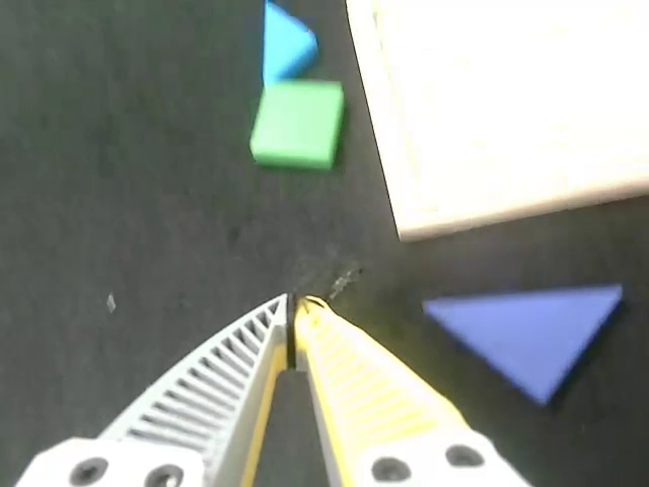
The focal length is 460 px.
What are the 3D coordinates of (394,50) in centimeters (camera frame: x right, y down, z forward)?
(3.8, -8.8, 21.7)

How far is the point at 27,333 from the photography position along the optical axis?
0.195m

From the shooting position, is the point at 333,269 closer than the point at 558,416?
No

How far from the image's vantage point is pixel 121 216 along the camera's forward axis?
0.683ft

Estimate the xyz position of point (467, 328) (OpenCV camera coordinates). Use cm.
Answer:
(5.5, 3.2, 16.4)

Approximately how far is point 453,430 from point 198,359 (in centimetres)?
5.5

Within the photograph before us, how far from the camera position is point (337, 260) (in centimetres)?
18.5

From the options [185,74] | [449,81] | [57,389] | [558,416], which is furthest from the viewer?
[185,74]

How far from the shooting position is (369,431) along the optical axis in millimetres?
83

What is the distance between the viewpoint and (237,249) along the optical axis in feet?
0.634

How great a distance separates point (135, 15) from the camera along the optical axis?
254 millimetres

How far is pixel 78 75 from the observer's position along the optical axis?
0.802ft

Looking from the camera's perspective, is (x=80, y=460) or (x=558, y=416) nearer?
(x=80, y=460)

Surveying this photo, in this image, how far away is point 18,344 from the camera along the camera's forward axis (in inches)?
7.61

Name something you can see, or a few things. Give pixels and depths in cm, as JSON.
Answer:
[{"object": "small blue triangle", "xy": [285, 42], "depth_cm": 22.0}, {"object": "green square", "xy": [296, 122], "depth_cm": 20.3}, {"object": "dark blue triangle", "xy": [527, 329], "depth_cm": 16.1}]

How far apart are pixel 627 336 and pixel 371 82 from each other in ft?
0.462

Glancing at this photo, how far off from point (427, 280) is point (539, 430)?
0.061m

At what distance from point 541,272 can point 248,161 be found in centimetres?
12.8
